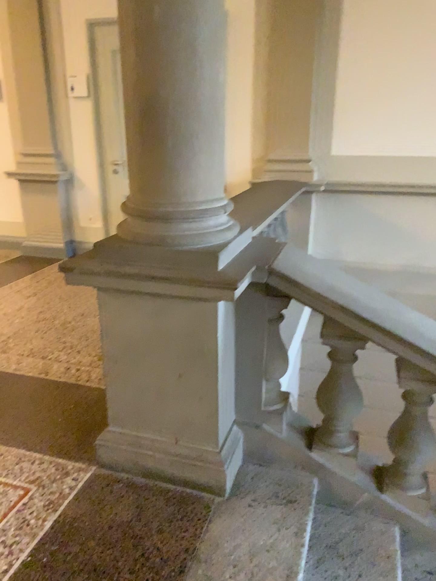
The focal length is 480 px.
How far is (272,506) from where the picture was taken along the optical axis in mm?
1820

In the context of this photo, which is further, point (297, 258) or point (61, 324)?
point (61, 324)

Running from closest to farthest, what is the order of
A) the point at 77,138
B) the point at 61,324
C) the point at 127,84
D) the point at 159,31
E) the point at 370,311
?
the point at 159,31, the point at 127,84, the point at 370,311, the point at 61,324, the point at 77,138

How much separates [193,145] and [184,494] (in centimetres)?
131

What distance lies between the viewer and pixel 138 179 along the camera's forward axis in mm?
1690

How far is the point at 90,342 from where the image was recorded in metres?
3.16

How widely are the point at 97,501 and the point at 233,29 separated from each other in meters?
3.74

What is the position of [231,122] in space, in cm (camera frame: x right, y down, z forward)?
(13, -142, 423)

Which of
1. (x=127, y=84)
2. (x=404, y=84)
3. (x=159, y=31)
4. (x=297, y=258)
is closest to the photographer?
(x=159, y=31)

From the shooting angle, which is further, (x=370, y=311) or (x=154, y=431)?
(x=154, y=431)

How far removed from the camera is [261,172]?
4.30 meters

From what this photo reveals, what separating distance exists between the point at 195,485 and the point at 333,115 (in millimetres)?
3257

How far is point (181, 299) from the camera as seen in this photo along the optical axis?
5.53 ft

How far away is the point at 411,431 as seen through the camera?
1.89 meters

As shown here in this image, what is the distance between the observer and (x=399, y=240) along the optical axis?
4188mm

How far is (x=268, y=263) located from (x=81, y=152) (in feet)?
11.8

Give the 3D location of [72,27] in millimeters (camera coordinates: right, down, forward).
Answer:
(-1341, -2388, 4473)

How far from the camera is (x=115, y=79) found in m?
4.48

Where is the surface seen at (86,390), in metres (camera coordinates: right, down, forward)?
(-0.71, 0.57, 2.60)

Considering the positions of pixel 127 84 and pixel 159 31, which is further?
pixel 127 84

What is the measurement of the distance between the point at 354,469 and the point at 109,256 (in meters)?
1.34

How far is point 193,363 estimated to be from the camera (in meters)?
1.79

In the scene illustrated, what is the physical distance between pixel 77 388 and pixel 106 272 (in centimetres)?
118
